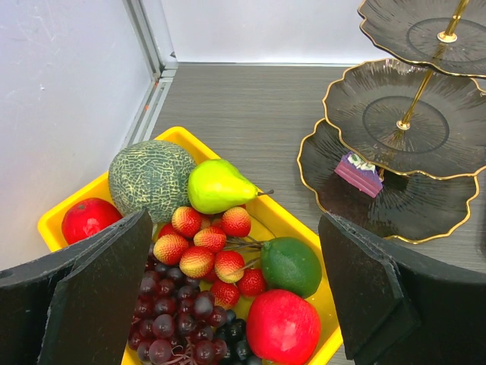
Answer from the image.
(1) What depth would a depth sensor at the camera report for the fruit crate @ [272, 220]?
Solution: 39.8 centimeters
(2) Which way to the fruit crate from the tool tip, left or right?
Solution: right
